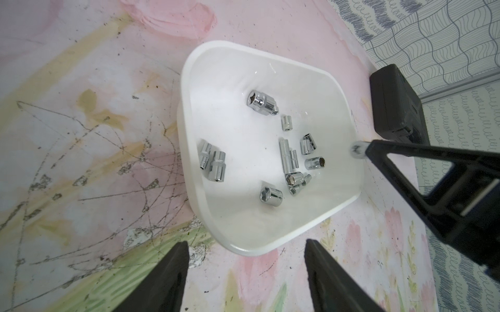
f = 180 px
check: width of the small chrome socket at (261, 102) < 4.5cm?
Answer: yep
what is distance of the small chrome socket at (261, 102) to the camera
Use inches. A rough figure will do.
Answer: 9in
